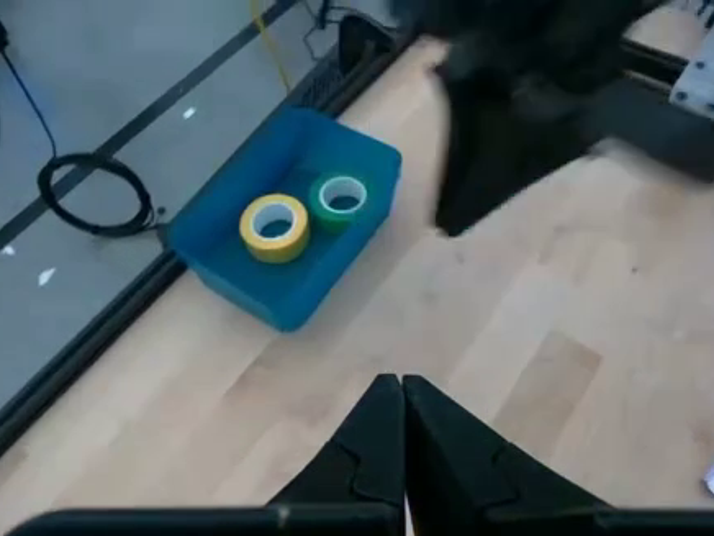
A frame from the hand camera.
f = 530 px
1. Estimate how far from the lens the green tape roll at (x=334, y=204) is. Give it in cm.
50.9 cm
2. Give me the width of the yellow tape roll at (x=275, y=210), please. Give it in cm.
6.3 cm
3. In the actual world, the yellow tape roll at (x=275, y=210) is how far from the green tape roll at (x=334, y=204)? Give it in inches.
2.2 in
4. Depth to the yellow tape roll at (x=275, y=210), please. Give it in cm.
49.7 cm
